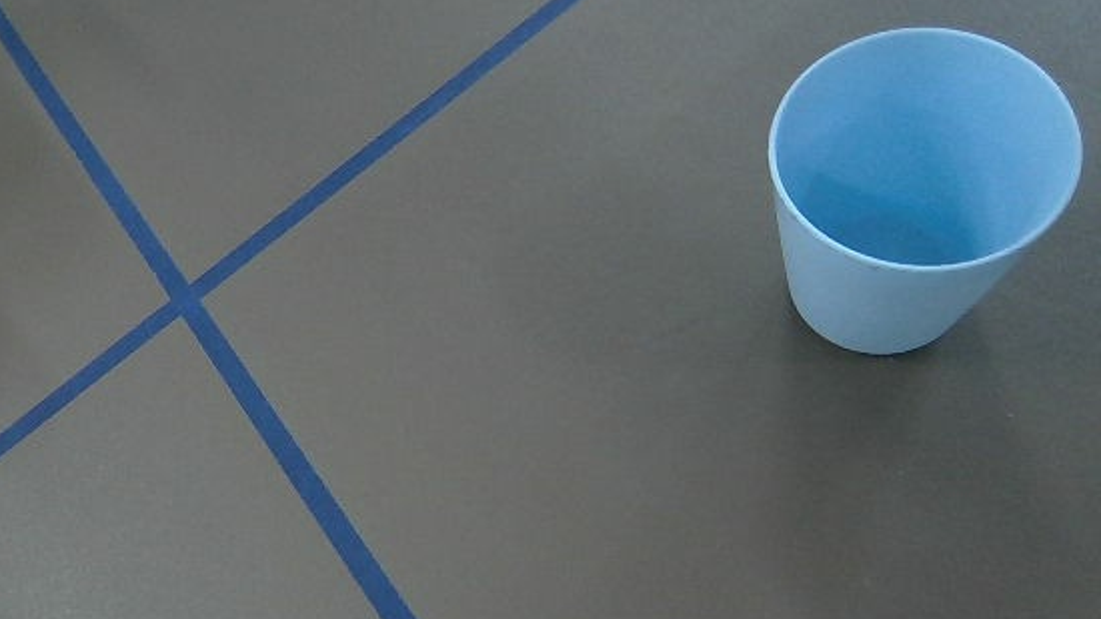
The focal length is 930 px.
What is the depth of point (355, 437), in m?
0.352
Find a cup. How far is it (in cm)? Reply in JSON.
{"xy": [925, 149], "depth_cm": 29.3}
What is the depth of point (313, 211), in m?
0.397
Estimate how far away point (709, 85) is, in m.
0.369
